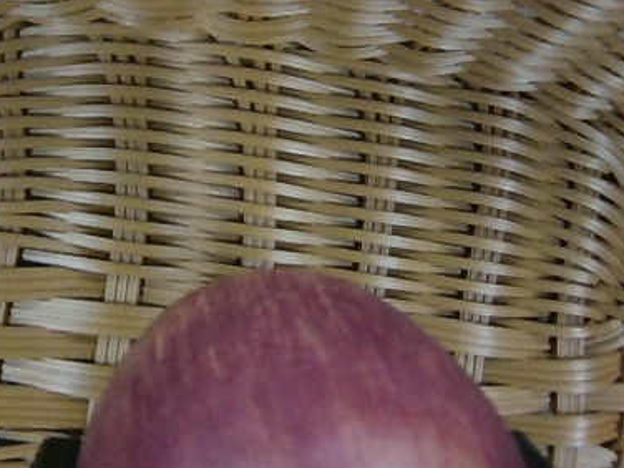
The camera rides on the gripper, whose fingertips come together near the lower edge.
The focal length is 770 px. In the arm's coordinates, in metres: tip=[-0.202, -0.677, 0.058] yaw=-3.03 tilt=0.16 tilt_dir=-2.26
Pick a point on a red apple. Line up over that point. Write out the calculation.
Red apple: at (282, 430)
Spot straight below the gripper: (279, 460)
Offset right in the image ≈ -0.008 m
Offset up in the image ≈ 0.020 m
Image right, in the arm's axes = (cos(yaw), sin(yaw)) = (cos(-3.03), sin(-3.03)) = (-0.994, -0.111)
Image up, in the arm's axes = (-sin(yaw), cos(yaw)) = (0.111, -0.994)
Move = offset right × image right + offset up × image up = -0.008 × (-0.994, -0.111) + 0.020 × (0.111, -0.994) = (0.010, -0.019) m
Target = tip + move = (-0.202, -0.677) + (0.010, -0.019) = (-0.192, -0.696) m
Distance to move = √(0.010² + (-0.019)²) = 0.021 m
Lined up before moving (within 0.02 m)? 0.021 ≥ 0.02, so no
